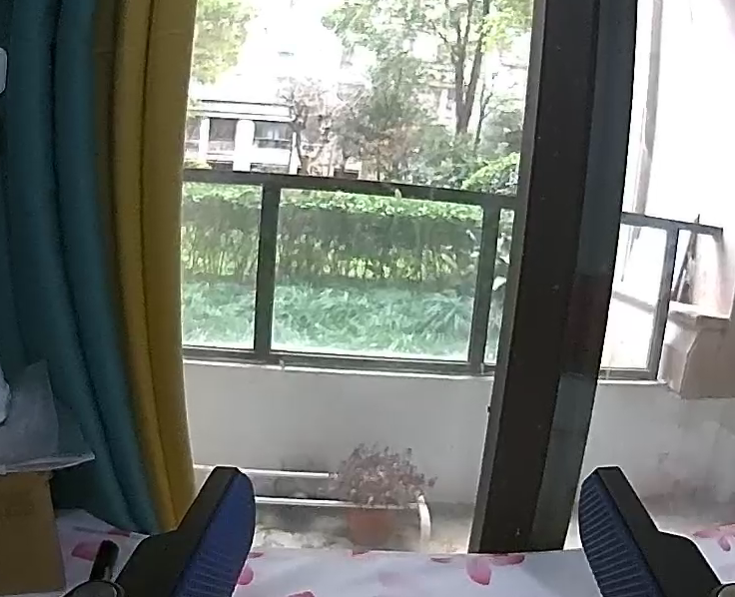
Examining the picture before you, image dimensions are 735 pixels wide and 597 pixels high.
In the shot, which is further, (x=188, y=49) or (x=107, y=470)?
(x=107, y=470)

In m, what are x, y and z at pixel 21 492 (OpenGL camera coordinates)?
(-0.283, -0.153, -0.426)

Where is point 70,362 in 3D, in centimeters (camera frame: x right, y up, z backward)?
(-26.1, -5.4, -49.5)

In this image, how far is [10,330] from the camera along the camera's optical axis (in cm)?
57.1

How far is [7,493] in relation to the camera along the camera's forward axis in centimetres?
41.9

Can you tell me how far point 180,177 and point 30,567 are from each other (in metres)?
0.35

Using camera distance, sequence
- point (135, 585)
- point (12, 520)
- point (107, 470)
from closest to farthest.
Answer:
1. point (135, 585)
2. point (12, 520)
3. point (107, 470)

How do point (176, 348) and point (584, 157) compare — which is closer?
point (176, 348)

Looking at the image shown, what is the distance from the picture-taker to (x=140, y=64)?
0.42 meters

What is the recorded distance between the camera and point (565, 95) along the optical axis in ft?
1.93

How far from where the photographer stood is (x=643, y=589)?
0.08 metres

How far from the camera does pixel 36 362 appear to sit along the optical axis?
1.834ft

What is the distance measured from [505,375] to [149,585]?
0.58 m

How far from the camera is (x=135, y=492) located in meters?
0.55

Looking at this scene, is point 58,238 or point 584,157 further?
point 584,157

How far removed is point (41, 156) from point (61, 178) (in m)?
0.03

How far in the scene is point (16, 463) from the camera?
419mm

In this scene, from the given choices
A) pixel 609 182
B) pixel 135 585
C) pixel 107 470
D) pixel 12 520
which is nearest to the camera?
pixel 135 585

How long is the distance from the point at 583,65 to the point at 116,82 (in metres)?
0.45

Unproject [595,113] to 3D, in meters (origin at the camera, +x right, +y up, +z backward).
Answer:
(0.236, 0.196, -0.596)

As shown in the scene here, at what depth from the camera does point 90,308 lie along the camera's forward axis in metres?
0.48

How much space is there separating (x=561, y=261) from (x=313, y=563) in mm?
402

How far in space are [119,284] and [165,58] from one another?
18.4cm
